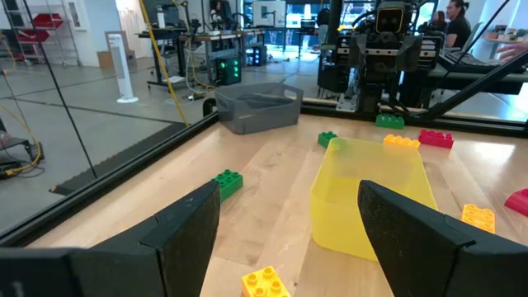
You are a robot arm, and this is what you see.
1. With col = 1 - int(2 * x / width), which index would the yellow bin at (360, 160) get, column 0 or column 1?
Column 0.
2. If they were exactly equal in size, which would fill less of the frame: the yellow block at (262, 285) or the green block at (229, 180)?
The green block.
